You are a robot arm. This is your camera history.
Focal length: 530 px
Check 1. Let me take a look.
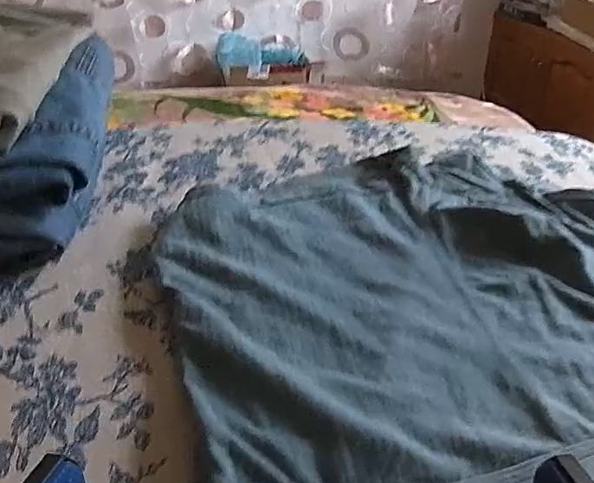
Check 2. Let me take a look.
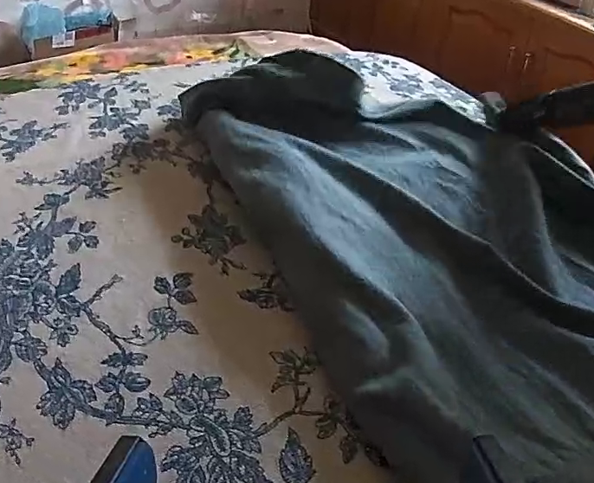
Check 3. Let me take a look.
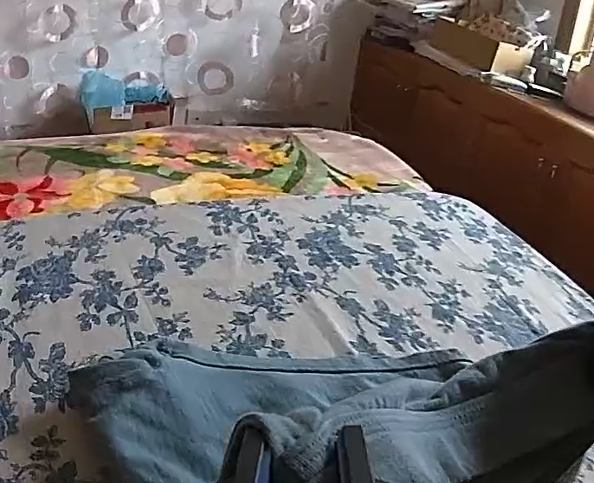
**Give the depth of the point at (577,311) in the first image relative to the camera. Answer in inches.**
About 10.6 inches.

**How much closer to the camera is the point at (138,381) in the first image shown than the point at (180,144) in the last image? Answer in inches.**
41.9 inches.

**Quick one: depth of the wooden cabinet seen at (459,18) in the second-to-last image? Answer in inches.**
About 57.4 inches.

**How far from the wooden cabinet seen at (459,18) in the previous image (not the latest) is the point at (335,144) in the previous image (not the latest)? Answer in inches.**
About 55.7 inches.

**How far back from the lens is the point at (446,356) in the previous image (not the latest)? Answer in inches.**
About 6.7 inches.

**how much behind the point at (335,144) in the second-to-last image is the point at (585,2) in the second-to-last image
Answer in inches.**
About 39.9 inches.

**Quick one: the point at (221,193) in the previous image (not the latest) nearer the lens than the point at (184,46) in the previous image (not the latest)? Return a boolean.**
True

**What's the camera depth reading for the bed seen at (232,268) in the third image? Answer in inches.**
About 15.4 inches.

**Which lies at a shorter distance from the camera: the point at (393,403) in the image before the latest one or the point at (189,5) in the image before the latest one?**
The point at (393,403) in the image before the latest one.

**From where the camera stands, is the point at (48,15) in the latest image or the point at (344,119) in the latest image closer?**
The point at (48,15) in the latest image.

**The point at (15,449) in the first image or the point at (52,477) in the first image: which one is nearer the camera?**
The point at (52,477) in the first image.

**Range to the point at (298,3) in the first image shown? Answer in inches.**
About 74.6 inches.

